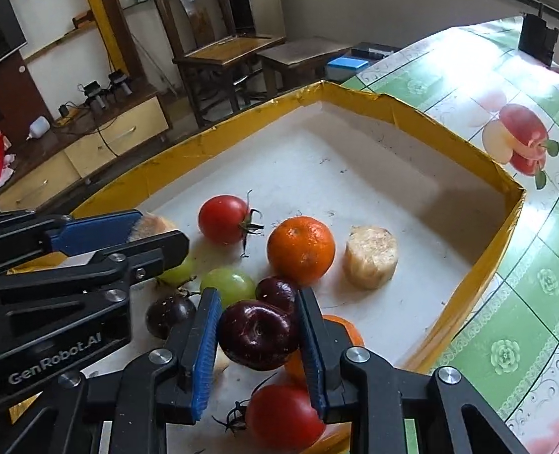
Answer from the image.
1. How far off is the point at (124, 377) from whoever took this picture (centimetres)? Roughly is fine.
6 centimetres
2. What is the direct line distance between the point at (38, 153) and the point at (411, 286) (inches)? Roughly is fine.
71 inches
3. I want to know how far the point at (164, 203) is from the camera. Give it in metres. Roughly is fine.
0.21 metres
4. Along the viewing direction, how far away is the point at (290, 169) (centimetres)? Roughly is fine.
22 centimetres
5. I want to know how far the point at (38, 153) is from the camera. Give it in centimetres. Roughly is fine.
125 centimetres
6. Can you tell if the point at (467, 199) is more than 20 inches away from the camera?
no
